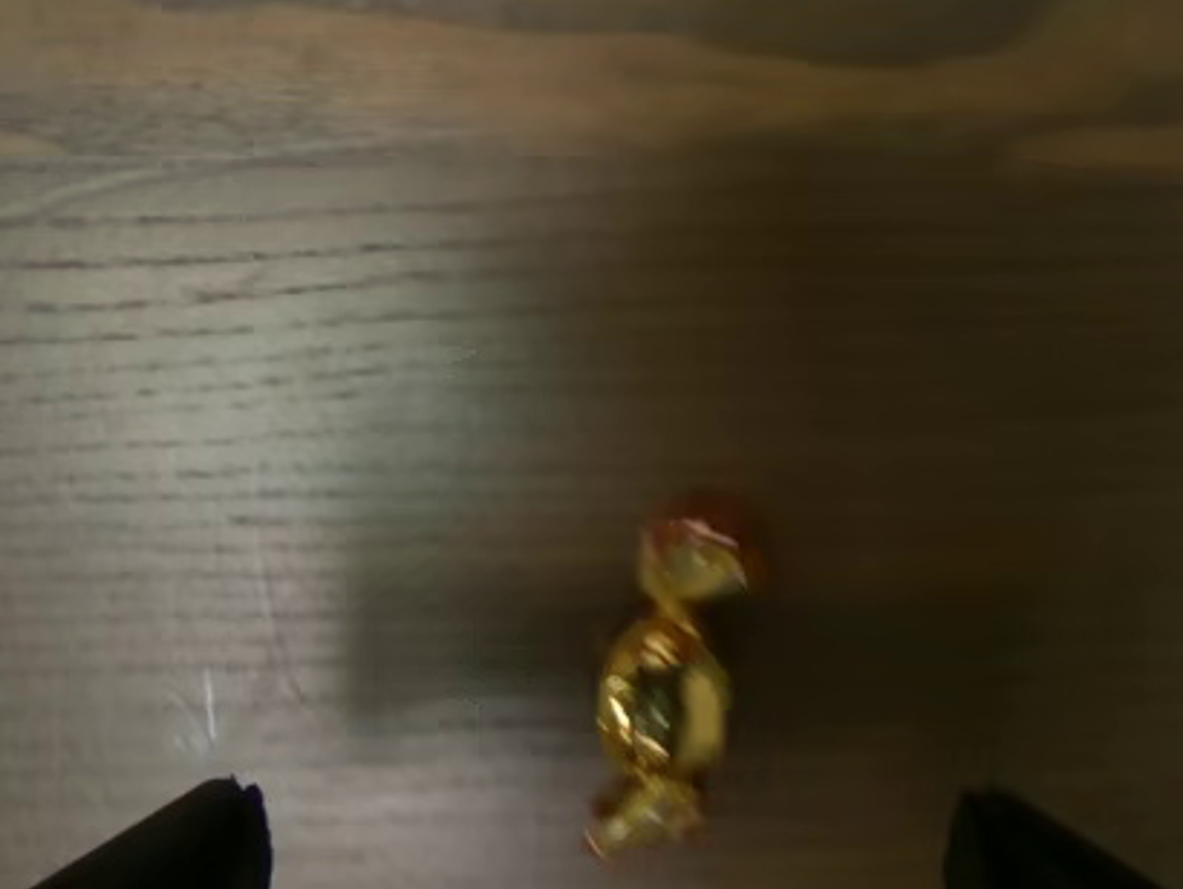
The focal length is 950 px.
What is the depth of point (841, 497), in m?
0.152
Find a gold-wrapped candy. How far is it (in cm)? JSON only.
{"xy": [665, 682], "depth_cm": 14.2}
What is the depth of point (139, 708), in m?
0.148
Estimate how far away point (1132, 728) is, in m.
0.163
